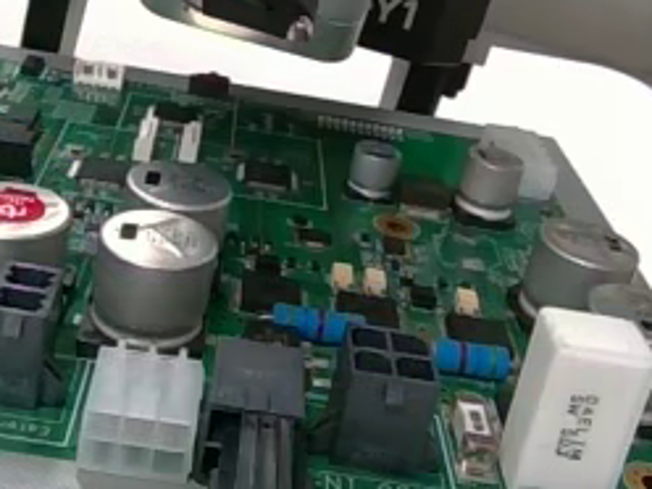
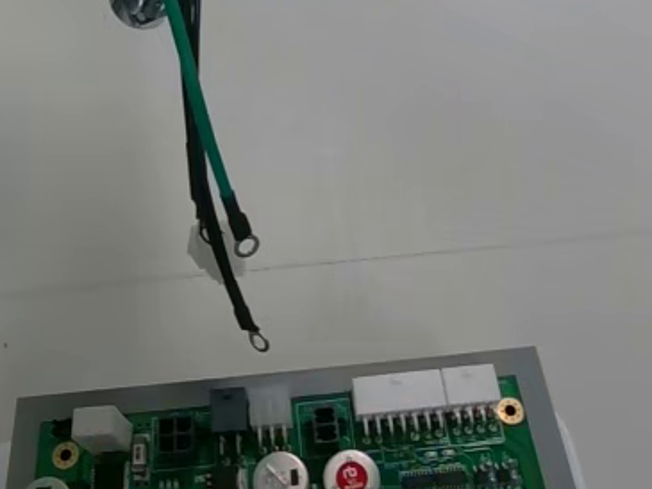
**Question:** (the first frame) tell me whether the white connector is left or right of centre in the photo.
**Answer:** left

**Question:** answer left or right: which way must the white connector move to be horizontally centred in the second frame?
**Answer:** left

